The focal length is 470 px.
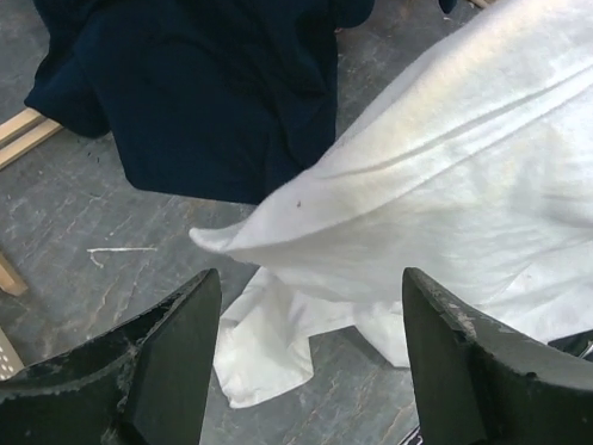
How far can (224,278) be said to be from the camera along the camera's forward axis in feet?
1.530

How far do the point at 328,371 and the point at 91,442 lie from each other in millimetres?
389

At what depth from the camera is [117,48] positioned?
48.2 centimetres

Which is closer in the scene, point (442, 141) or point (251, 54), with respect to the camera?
point (442, 141)

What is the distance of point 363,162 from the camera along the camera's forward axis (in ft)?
0.479

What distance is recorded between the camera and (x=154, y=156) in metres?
0.494

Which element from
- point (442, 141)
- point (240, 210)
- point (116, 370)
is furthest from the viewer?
point (240, 210)

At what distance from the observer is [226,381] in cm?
42.4

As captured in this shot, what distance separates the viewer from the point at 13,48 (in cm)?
57.3

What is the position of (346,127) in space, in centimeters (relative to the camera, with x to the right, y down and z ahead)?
(5.8, -11.0, 53.6)

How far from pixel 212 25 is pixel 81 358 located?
18.62 inches

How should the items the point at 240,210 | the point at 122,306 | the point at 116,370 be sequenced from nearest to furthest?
the point at 116,370
the point at 122,306
the point at 240,210

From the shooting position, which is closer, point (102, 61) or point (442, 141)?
point (442, 141)

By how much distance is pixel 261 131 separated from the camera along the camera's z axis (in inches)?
20.10

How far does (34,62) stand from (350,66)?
0.381 m

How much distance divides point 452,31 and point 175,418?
0.617 m

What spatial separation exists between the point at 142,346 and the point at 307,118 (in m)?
0.432

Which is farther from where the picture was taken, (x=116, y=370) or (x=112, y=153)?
(x=112, y=153)

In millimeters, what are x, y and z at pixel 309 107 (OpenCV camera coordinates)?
(14, -123, 497)

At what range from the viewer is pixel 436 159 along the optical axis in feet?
0.453

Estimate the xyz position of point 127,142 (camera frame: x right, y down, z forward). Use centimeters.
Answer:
(-17.3, -8.2, 48.3)

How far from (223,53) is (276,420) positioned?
374 millimetres

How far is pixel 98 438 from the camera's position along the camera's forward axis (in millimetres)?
65
